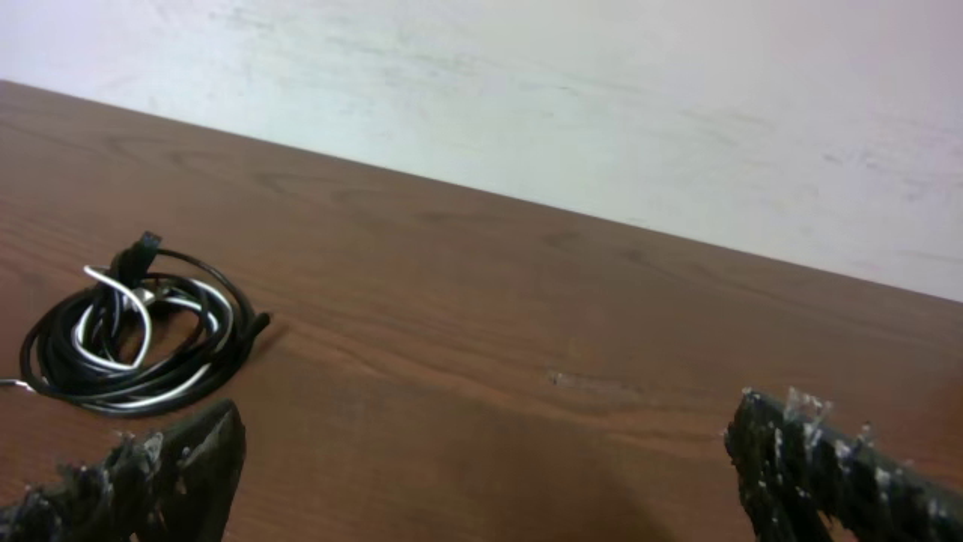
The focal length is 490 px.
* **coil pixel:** (127, 339)
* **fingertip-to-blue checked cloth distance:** Blue checked cloth not found.
